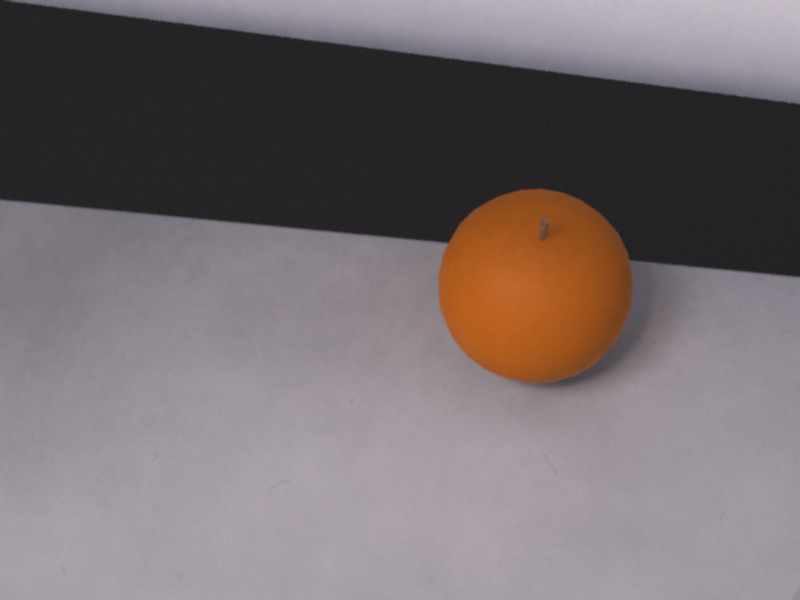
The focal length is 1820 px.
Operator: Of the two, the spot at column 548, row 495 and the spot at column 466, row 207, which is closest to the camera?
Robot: the spot at column 548, row 495
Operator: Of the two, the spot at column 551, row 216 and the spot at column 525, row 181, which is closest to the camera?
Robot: the spot at column 551, row 216
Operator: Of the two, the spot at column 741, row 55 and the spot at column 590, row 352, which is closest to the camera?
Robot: the spot at column 741, row 55
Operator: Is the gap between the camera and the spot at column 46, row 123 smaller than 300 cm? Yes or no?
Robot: yes
